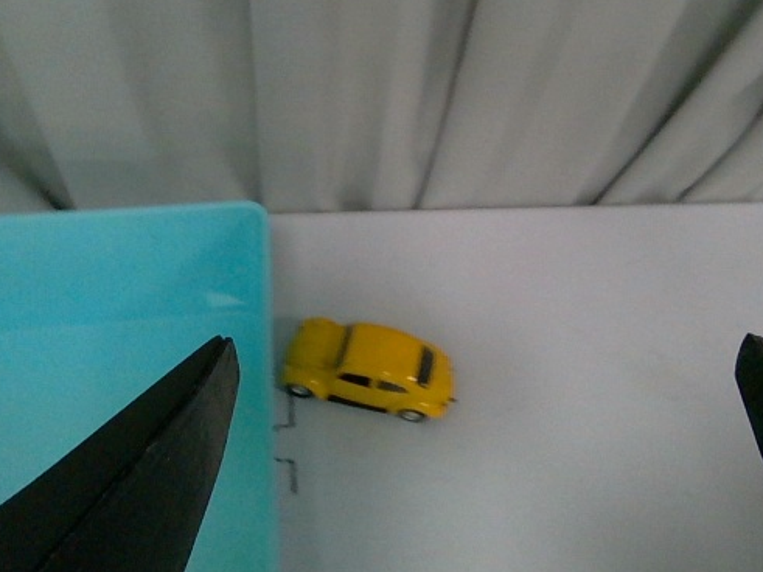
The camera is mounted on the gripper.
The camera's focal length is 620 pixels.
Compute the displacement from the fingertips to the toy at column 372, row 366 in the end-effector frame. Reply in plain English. About 4 centimetres left, 19 centimetres down and 19 centimetres forward.
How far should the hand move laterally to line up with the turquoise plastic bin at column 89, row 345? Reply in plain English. From here, 22 centimetres left.
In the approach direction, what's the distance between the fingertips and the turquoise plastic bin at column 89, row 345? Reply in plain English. That'd be 21 centimetres.
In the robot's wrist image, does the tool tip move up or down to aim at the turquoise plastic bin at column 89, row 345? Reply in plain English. The answer is down.
